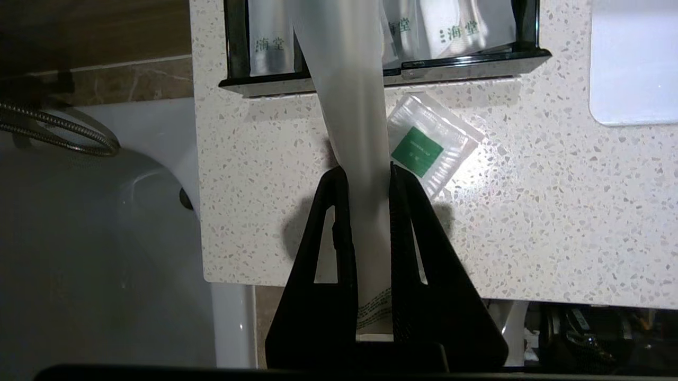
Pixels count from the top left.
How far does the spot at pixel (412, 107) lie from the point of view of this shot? around 26.3 cm
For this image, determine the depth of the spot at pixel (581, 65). around 23.9 cm
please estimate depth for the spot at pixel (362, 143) around 11.7 cm
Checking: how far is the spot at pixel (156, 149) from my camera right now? around 59.5 cm
